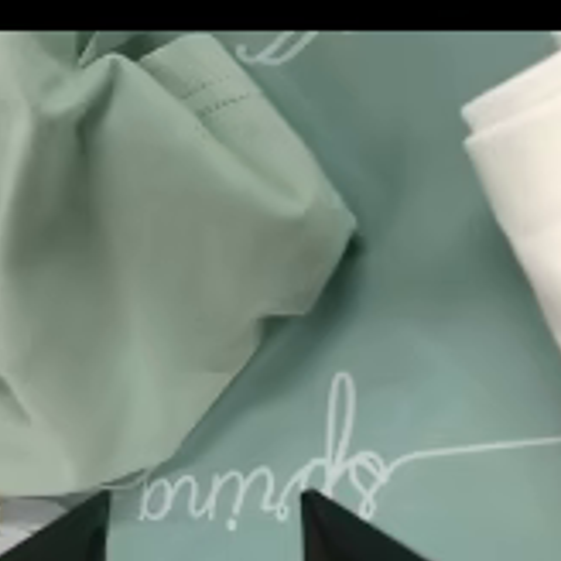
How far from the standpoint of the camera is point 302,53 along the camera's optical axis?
21.8cm

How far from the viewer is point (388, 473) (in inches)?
9.05

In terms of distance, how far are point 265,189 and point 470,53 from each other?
62 millimetres

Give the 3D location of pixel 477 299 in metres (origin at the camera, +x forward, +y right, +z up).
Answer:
(0.210, 0.051, -0.005)

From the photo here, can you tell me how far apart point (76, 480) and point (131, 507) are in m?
0.02

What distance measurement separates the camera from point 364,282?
0.22 meters

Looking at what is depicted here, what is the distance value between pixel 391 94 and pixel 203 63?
0.06 meters

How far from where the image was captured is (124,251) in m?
0.25

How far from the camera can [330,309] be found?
0.23 meters

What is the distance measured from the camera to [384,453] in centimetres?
22.9

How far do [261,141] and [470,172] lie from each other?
0.189ft

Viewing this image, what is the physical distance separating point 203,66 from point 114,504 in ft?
0.52

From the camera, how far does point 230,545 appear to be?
26.0cm

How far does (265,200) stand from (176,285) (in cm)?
4.2

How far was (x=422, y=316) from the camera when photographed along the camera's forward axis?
8.55 inches

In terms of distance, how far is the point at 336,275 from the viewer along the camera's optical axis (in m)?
0.23

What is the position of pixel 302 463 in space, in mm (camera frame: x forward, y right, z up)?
(242, 7, -57)

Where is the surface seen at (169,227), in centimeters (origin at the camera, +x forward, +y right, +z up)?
(23.9, -3.4, 1.6)
